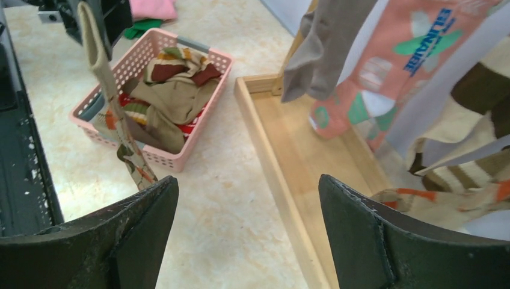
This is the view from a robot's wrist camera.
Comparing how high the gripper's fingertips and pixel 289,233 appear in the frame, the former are higher.
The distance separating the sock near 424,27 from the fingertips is 0.363 m.
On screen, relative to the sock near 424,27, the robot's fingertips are lower.
